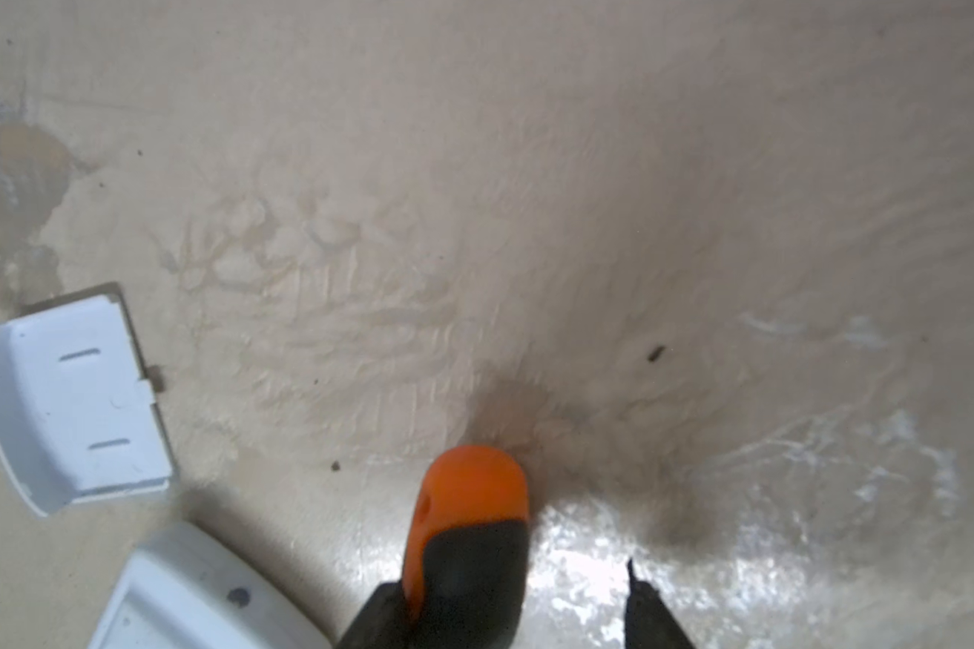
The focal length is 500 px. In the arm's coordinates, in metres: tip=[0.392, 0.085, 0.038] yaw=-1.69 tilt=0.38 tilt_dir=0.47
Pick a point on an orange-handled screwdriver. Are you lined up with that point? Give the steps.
Orange-handled screwdriver: at (466, 545)
Spot straight below the gripper: (510, 619)
Gap right in the picture ≈ -0.006 m
Gap up in the picture ≈ 0.016 m
Picture right, in the arm's axes = (cos(yaw), sin(yaw)) = (cos(-1.69), sin(-1.69)) = (-0.119, -0.993)
Picture up, in the arm's axes = (-sin(yaw), cos(yaw)) = (0.993, -0.119)
Move = gap right * picture right + gap up * picture up = -0.006 * (-0.119, -0.993) + 0.016 * (0.993, -0.119) = (0.017, 0.004) m
Target = tip + move = (0.392, 0.085) + (0.017, 0.004) = (0.409, 0.089) m
Length of the move = sqrt(0.017^2 + 0.004^2) = 0.017 m
Lined up (within 0.02 m)? 0.017 < 0.02, so yes
